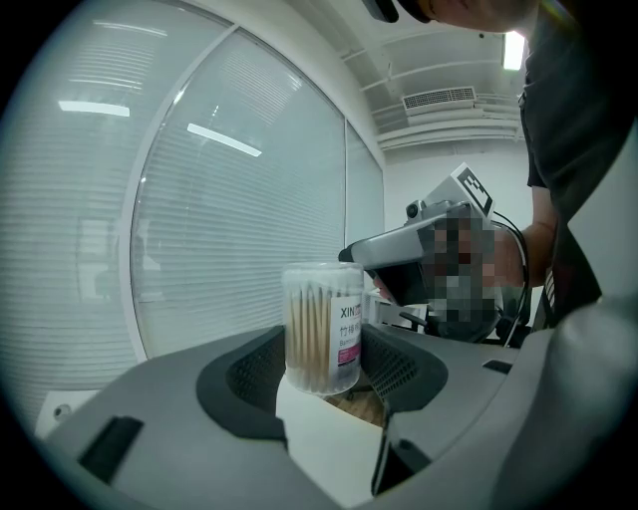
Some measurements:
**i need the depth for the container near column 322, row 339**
Its depth is about 7.4 centimeters.

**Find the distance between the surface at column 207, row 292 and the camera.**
Looks like 38.7 centimeters.

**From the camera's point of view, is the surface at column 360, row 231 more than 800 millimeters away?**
yep

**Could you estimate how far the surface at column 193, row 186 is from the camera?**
33.7 centimeters.

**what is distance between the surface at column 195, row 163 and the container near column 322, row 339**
That's roughly 54.9 centimeters.

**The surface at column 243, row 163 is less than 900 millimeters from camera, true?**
yep

